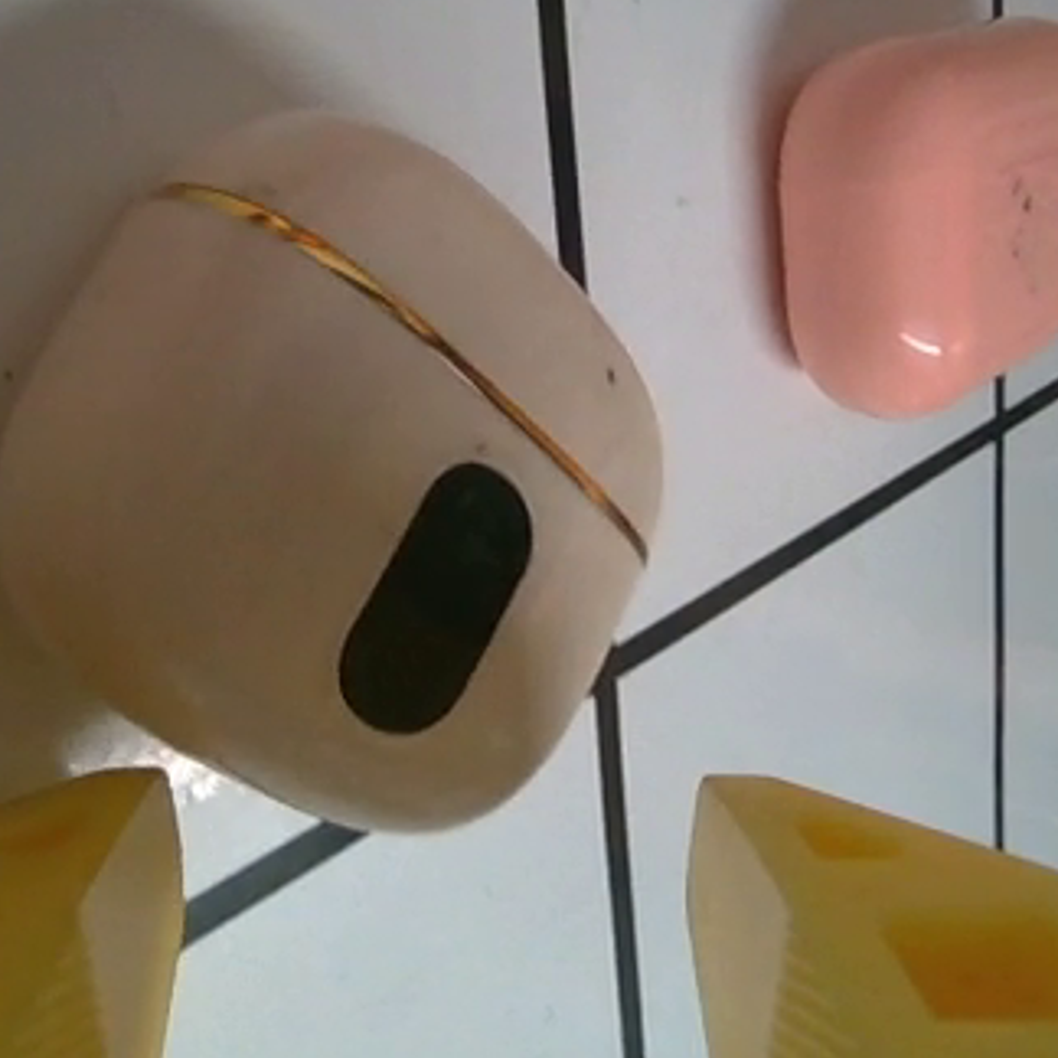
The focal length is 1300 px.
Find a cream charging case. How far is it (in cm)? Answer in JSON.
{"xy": [331, 475], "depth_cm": 8.2}
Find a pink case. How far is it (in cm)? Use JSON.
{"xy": [948, 161], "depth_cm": 14.0}
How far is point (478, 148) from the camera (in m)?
0.119
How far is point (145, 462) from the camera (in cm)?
7.8
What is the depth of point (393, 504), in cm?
8.4
